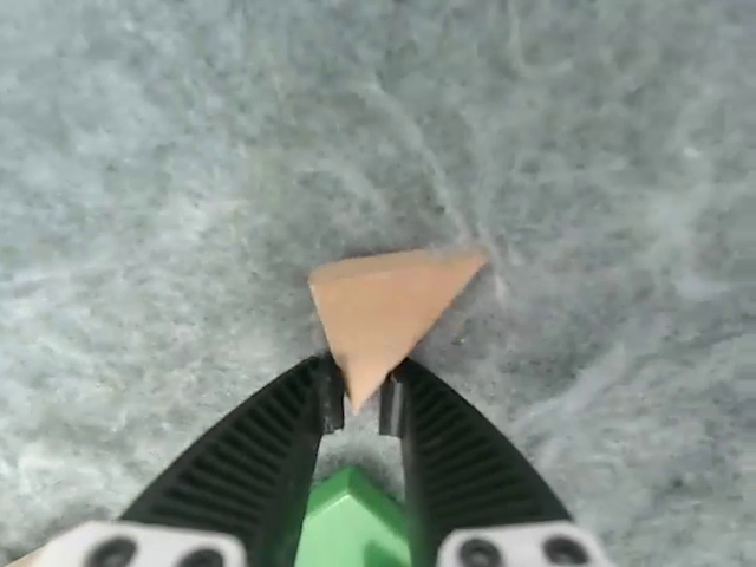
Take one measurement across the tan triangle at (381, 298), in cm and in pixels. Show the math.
Physical size: about 2.3 cm
Edge pixels: (339, 261), (423, 335)
Size in pixels = sqrt((423 - 339)^2 + (335 - 261)^2) = 112 px
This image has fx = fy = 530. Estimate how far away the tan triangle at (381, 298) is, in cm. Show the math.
Depth = focal length * physical size / size in pixels = 530 * 2.3 / 112 = 10.9 cm
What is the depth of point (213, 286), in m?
0.11
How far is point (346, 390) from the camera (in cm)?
11.6
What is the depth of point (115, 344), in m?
0.12
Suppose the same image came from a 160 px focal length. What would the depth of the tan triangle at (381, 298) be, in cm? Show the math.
Depth = focal length * physical size / size in pixels = 160 * 2.3 / 112 = 3.3 cm
